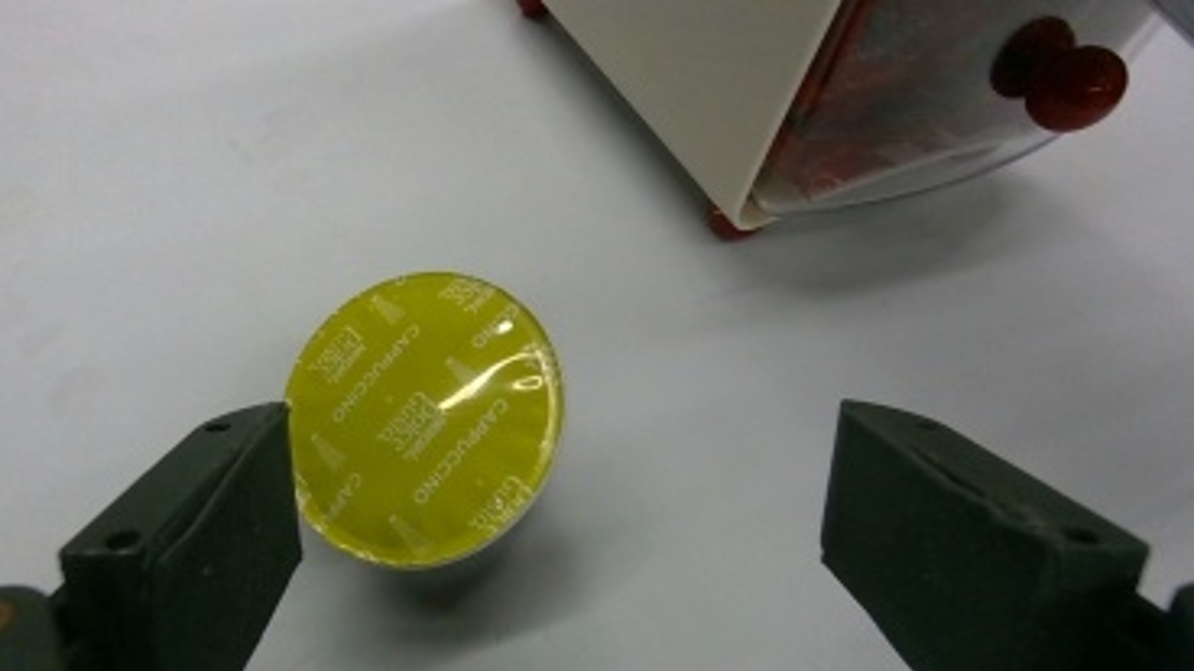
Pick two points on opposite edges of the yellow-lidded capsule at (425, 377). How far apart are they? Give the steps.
Real size ≈ 5.3 cm
Opposite edges: (425, 273), (425, 568)
Apparent size = 568 - 273 = 295 px
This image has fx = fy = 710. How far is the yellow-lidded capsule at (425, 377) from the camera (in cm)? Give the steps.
Distance = focal length · real size / apparent size = 710 · 5.3 / 295 = 12.8 cm
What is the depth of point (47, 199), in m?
0.190
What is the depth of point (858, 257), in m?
0.201
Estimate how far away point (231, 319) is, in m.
0.173
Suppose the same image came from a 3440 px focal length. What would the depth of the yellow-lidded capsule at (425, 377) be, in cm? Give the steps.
Distance = focal length · real size / apparent size = 3440 · 5.3 / 295 = 61.8 cm
